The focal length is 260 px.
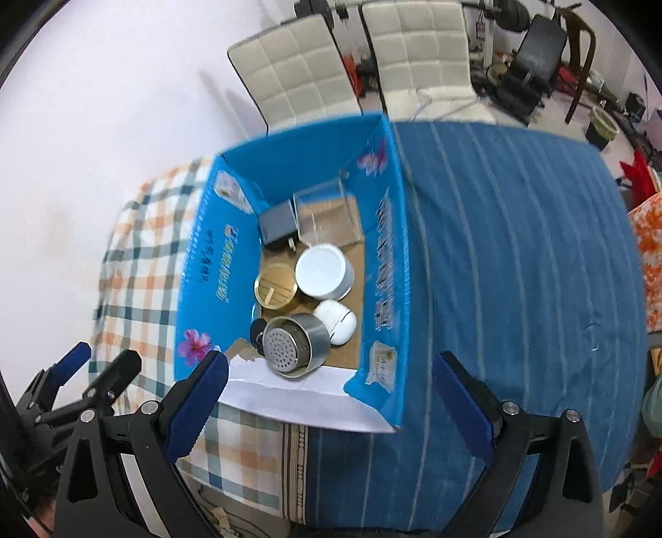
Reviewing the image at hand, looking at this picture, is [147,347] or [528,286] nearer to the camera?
[528,286]

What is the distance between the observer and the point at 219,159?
0.320 meters

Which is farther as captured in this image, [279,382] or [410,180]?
[410,180]

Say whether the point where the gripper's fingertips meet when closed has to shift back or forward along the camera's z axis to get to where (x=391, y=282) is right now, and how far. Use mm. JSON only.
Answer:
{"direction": "forward", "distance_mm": 103}

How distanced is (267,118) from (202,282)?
0.932m

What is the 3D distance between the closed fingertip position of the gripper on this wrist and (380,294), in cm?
14.7

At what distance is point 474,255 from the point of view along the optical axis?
287 mm

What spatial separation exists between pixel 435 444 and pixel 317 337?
7.75 inches

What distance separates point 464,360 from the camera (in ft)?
0.854

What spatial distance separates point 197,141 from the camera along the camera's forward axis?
2.455 feet

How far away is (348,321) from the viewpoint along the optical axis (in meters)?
0.292

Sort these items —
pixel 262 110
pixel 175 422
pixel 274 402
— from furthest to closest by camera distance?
pixel 262 110, pixel 274 402, pixel 175 422

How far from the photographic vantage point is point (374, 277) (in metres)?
0.293

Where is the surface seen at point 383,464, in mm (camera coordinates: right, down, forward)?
(68, 228, 252)

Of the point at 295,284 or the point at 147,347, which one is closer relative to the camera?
the point at 295,284

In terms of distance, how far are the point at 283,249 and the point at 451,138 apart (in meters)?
0.329

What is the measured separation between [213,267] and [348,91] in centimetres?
92.3

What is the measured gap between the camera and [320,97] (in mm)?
837

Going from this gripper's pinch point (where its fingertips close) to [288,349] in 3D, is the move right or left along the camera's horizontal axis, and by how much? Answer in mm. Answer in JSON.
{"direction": "left", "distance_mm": 44}

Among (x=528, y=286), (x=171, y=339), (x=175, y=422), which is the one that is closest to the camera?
(x=175, y=422)

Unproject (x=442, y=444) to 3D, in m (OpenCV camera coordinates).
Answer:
(0.136, 0.197, 0.238)

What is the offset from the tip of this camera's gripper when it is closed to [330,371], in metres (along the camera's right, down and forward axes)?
(0.001, 0.072, 0.162)

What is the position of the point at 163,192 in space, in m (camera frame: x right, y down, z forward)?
(-0.403, -0.216, 0.499)

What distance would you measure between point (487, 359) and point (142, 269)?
2.185 ft

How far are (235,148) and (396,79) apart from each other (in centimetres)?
83.9

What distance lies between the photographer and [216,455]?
0.313 m

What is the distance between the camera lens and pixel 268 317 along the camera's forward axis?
13.46 inches
